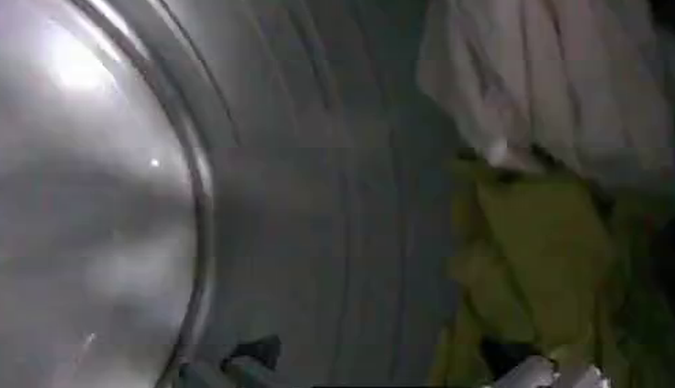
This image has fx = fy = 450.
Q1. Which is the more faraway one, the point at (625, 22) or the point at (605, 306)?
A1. The point at (605, 306)

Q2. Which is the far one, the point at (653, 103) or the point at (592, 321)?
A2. The point at (592, 321)

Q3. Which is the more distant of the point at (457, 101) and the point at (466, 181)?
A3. The point at (466, 181)

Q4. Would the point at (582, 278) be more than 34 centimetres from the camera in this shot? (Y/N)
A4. N

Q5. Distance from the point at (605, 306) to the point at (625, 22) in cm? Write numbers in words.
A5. Fifteen centimetres

